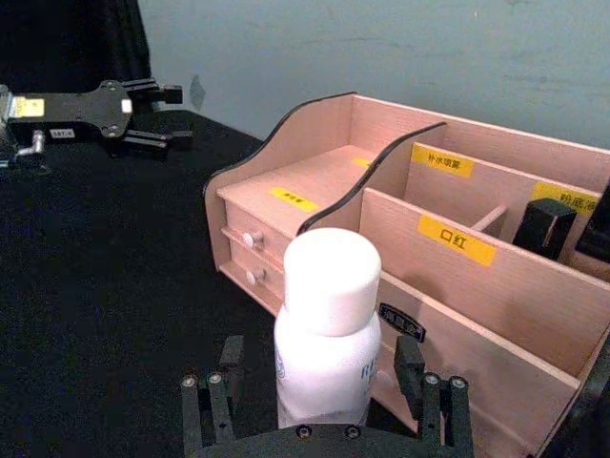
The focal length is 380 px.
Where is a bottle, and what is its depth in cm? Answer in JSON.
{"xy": [328, 315], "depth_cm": 12.9}
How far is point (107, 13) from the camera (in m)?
0.81
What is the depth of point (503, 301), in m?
0.22
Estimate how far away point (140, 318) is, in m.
0.30
